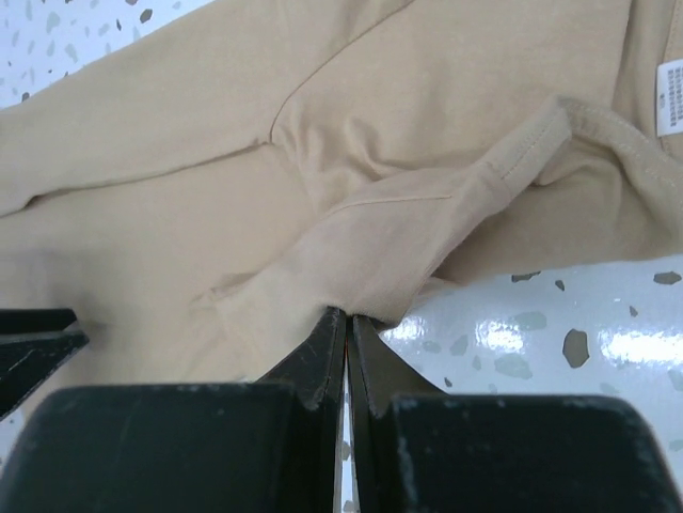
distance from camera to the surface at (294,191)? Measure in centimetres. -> approximately 27.8 cm
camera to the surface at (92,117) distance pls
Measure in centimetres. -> approximately 35.7 cm
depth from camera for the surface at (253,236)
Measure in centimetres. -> approximately 29.6 cm
